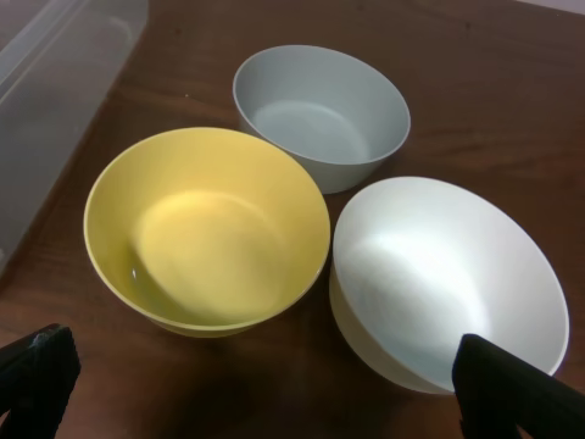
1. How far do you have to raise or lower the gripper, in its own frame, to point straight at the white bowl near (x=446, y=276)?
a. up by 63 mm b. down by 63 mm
b.
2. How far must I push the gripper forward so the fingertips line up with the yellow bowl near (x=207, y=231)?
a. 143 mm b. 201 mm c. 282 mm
a.
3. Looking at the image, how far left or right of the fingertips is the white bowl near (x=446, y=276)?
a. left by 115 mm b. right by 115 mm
b.
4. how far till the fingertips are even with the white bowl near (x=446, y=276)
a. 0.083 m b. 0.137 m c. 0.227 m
b.
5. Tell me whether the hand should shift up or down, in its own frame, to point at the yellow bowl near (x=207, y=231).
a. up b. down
b.
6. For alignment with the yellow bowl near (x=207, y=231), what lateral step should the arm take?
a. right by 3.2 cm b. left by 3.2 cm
b.
